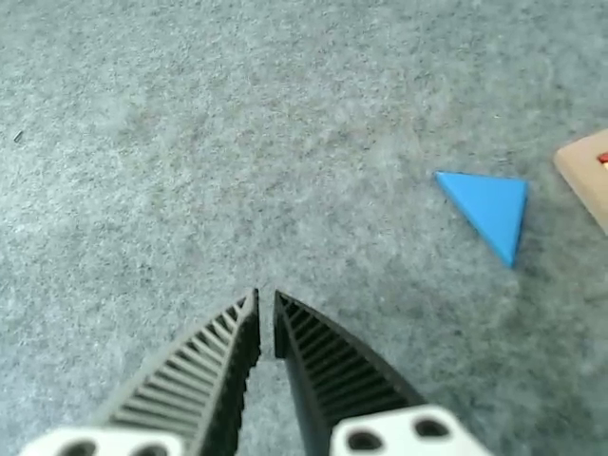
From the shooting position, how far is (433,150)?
18.6 cm

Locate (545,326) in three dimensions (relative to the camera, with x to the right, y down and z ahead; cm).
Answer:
(8.3, 3.3, 14.8)

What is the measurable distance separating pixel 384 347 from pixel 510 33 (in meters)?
0.154

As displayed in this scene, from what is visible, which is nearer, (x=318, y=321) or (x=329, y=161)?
(x=318, y=321)

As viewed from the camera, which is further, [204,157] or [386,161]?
[204,157]

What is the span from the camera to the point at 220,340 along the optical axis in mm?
103

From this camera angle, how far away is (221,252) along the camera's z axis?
19.6cm

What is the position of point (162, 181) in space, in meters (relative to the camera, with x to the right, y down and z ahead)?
(-0.074, -0.025, 0.224)

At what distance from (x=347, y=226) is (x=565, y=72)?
0.114 m

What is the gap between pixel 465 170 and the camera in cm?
17.8

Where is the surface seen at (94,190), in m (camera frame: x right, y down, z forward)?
(-0.115, -0.022, 0.237)

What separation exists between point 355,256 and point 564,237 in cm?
7.7

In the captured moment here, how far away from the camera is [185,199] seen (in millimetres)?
215

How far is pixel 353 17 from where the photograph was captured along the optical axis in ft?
0.765

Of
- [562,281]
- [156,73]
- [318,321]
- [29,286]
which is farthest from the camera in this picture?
[156,73]

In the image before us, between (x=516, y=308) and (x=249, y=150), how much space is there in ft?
0.455

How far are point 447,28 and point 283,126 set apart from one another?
0.093 m

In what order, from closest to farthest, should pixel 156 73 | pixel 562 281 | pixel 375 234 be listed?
1. pixel 562 281
2. pixel 375 234
3. pixel 156 73

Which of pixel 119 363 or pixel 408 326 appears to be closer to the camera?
pixel 408 326

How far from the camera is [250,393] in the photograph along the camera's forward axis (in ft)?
0.548

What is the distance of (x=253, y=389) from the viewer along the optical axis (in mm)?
168

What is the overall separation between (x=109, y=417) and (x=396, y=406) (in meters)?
0.053

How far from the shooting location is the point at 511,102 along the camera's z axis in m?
0.185
